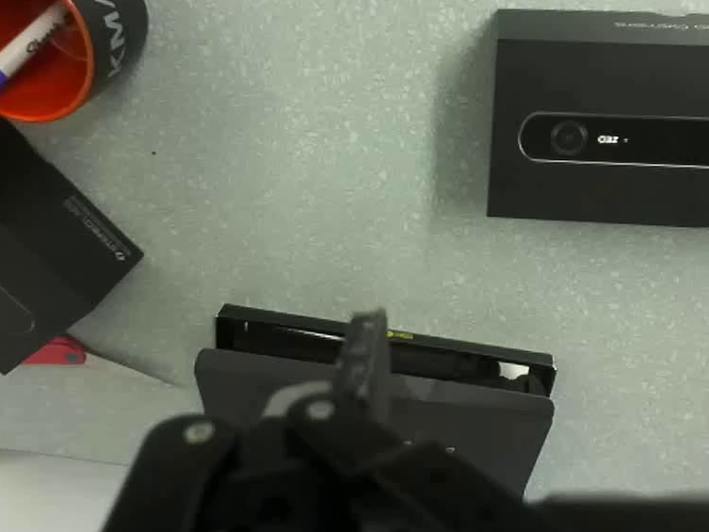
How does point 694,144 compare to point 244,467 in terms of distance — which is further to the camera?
point 694,144

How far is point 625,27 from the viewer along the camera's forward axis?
1.143 ft

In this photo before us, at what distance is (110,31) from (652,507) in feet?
1.238

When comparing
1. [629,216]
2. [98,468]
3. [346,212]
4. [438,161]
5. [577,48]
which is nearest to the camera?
[577,48]

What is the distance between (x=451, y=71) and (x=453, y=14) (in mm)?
33

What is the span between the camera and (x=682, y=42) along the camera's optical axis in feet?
1.046

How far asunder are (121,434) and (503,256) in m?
0.379

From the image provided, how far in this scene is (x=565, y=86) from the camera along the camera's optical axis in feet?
1.108

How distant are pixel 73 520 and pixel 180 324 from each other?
0.772 ft

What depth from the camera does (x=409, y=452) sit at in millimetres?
97

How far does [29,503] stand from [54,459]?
0.051 metres

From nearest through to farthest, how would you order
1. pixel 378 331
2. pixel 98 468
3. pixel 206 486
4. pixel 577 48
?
pixel 206 486
pixel 378 331
pixel 577 48
pixel 98 468

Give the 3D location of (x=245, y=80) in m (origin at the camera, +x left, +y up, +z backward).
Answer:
(0.069, 0.119, -0.451)

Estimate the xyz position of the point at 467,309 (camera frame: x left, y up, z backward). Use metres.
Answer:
(-0.083, -0.032, -0.502)

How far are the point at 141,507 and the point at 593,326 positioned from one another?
0.442 meters

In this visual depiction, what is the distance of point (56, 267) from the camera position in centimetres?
46.4

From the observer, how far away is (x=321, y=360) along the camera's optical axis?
0.514 metres

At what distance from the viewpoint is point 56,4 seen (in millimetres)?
410

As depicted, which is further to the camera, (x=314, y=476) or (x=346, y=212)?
(x=346, y=212)

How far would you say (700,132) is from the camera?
336 mm

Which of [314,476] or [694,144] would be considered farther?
[694,144]

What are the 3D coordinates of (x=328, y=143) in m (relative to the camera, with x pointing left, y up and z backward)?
(0.017, 0.081, -0.460)

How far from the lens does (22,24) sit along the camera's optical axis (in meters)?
0.432
